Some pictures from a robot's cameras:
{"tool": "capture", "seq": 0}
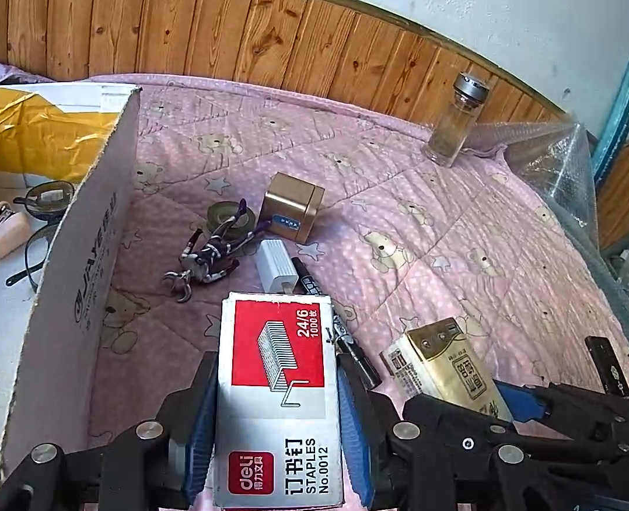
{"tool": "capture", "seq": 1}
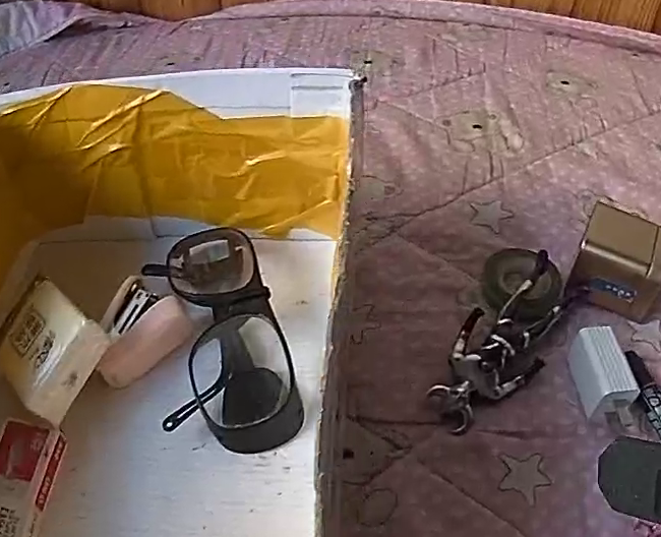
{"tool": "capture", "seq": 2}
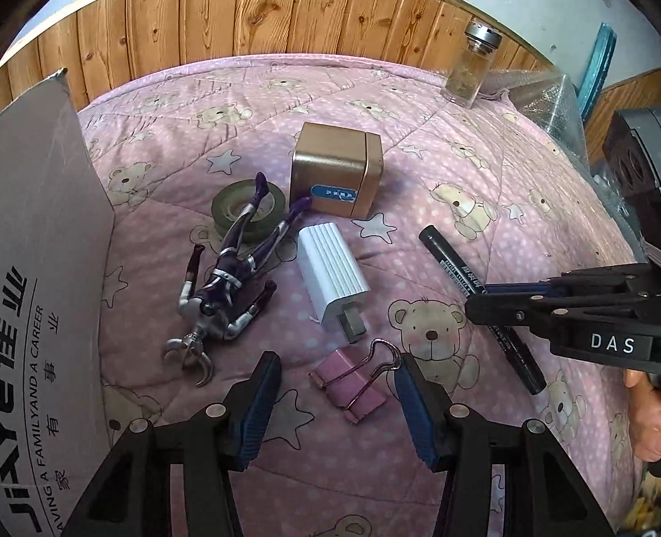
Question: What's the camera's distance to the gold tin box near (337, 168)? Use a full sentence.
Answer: Seen from the camera, the gold tin box near (337, 168) lies at a depth of 145 mm.

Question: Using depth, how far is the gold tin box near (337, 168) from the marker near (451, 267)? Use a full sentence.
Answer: A string stretched from the gold tin box near (337, 168) to the marker near (451, 267) would measure 92 mm.

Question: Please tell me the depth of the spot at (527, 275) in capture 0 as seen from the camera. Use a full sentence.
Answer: The distance from the camera to the spot at (527, 275) in capture 0 is 479 mm.

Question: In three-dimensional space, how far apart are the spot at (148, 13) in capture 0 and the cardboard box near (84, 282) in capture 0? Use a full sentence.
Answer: The segment joining the spot at (148, 13) in capture 0 and the cardboard box near (84, 282) in capture 0 has a length of 534 mm.

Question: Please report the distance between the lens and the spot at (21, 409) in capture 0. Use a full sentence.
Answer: The camera is separated from the spot at (21, 409) in capture 0 by 78 mm.

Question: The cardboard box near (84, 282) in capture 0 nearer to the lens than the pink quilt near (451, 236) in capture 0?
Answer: Yes

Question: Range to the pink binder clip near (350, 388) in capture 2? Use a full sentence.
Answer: From where the picture was taken, the pink binder clip near (350, 388) in capture 2 is about 116 mm away.

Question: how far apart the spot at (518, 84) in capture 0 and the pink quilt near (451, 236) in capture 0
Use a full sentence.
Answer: The vector from the spot at (518, 84) in capture 0 to the pink quilt near (451, 236) in capture 0 has a length of 530 mm.

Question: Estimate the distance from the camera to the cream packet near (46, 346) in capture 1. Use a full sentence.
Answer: The photo places the cream packet near (46, 346) in capture 1 at a depth of 292 mm.

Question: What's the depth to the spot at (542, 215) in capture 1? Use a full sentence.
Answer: As far as I can tell, the spot at (542, 215) in capture 1 is 401 mm from the camera.

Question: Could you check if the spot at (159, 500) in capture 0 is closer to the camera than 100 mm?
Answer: Yes

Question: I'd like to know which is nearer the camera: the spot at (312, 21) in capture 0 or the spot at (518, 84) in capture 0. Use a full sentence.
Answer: Between the spot at (312, 21) in capture 0 and the spot at (518, 84) in capture 0, the lens is nearest to the spot at (312, 21) in capture 0.

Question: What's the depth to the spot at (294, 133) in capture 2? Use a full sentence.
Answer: The distance from the camera to the spot at (294, 133) in capture 2 is 231 mm.

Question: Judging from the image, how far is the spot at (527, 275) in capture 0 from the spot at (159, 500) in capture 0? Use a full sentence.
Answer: The 3D distance between the spot at (527, 275) in capture 0 and the spot at (159, 500) in capture 0 comes to 554 mm.

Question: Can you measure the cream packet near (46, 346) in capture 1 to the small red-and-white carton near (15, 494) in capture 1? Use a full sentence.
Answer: A straight line from the cream packet near (46, 346) in capture 1 to the small red-and-white carton near (15, 494) in capture 1 would be 74 mm long.

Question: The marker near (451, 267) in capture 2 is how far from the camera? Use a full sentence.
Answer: The distance from the camera to the marker near (451, 267) in capture 2 is 161 mm.

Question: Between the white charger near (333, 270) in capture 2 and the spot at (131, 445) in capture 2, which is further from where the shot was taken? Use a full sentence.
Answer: Measured from the camera, the farther of the spot at (131, 445) in capture 2 and the white charger near (333, 270) in capture 2 is the white charger near (333, 270) in capture 2.

